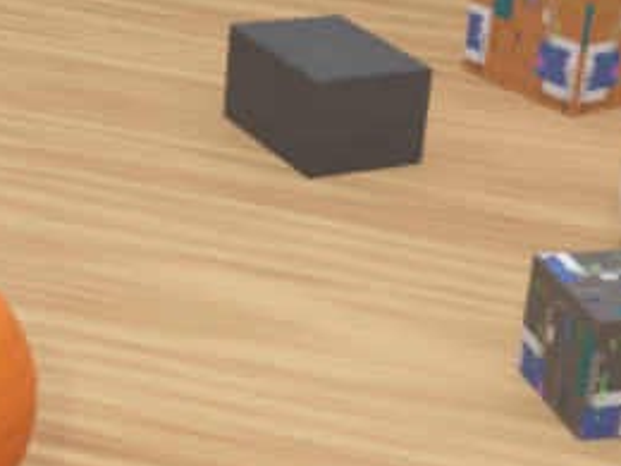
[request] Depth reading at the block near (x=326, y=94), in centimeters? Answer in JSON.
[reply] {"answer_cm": 62.2}
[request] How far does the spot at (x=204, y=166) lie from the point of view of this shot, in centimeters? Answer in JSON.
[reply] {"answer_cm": 63.8}
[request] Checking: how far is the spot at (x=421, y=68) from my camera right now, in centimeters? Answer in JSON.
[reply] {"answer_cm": 64.1}
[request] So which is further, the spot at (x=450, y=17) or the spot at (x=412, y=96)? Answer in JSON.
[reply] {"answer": "spot at (x=450, y=17)"}
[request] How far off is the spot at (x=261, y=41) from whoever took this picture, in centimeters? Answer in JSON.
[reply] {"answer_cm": 65.3}
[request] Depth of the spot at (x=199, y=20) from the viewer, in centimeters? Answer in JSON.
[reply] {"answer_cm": 80.9}
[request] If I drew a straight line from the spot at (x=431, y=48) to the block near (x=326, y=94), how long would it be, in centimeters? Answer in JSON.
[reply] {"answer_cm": 18.7}
